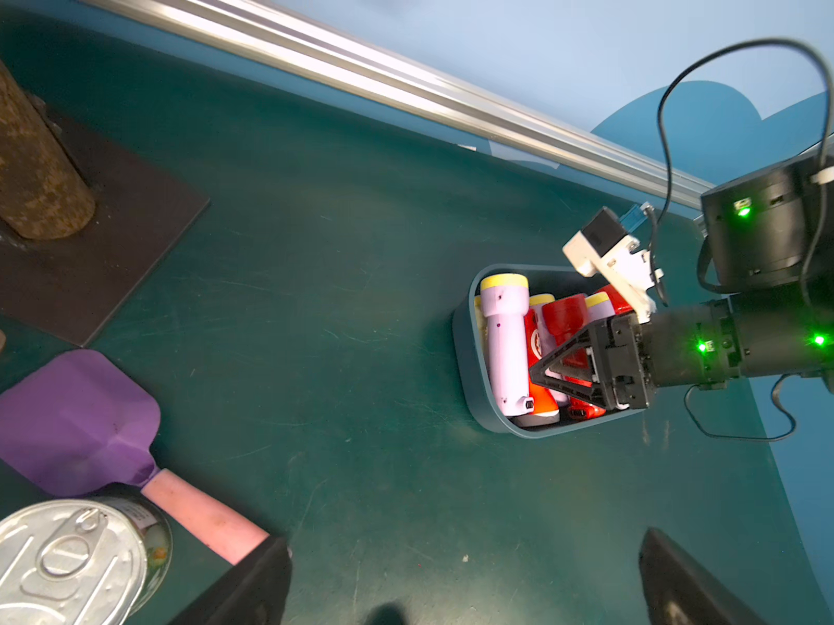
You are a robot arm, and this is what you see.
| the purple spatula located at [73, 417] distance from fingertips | 27.1 cm |
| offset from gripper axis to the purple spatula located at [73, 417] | 24.3 cm to the left / 5.3 cm down |
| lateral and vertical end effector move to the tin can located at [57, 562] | 20.3 cm to the left / 8.5 cm down |
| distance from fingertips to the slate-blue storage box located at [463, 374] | 25.8 cm |
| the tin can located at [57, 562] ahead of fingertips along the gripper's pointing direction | 4.4 cm |
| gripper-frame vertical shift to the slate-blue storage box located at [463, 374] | 10.7 cm down |
